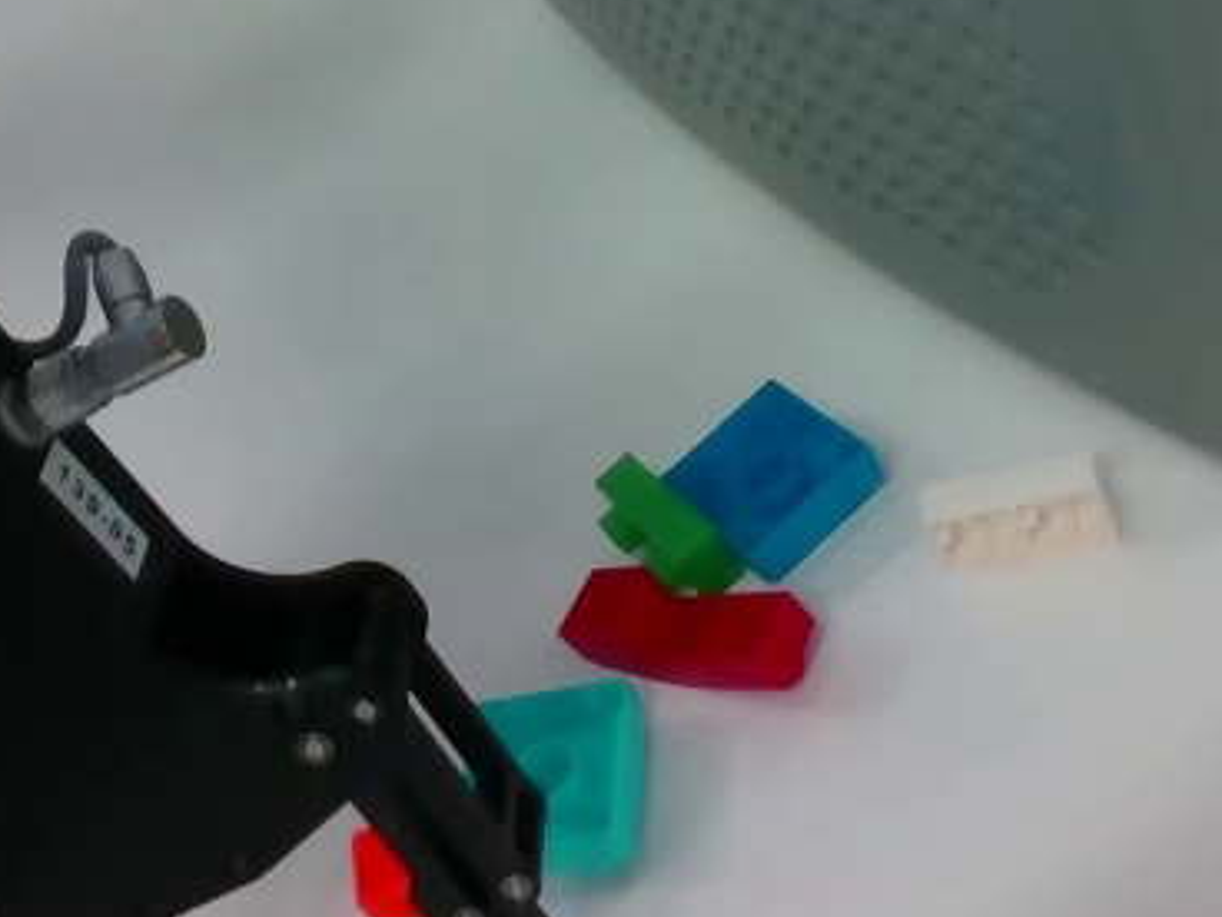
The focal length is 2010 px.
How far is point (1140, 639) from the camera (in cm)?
33.6
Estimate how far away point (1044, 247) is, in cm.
33.7
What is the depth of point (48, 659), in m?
0.272
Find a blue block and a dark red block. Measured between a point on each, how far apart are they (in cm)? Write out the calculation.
Blue block: at (778, 473), depth ≈ 38.2 cm
Dark red block: at (748, 639), depth ≈ 35.7 cm
Difference across the image ≈ 2.7 cm
Depth difference = 38.2 − 35.7 = 2.5 cm
Distance = √(difference across the image² + depth difference²) = √(2.7² + 2.5²) = 3.7 cm
